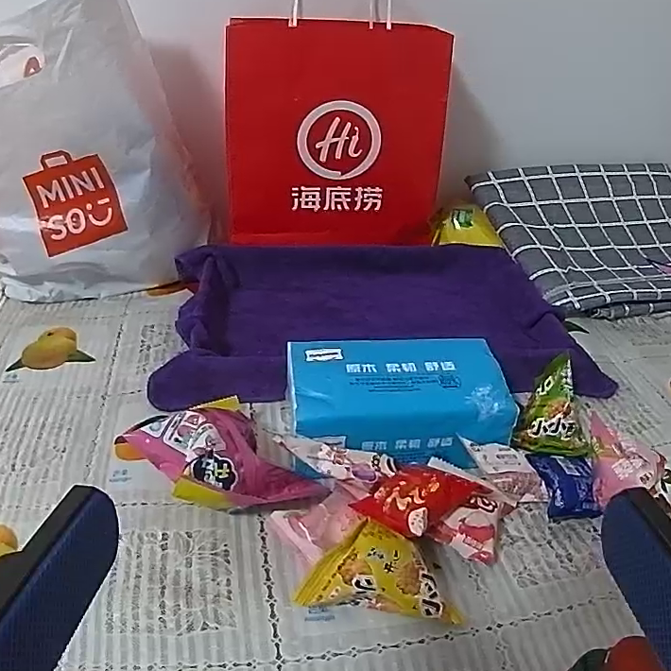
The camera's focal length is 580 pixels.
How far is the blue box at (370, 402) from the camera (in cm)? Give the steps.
Physical size ≈ 15.1 cm
Edge pixels: (293, 404), (514, 401)
Apparent size = √((514 - 293)² + (404 - 401)²) = 221 px
Depth = focal length · physical size / apparent size = 580 · 15.1 / 221 = 39.6 cm
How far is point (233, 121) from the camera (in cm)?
53.3
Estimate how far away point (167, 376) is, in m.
0.43
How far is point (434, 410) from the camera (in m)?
0.38
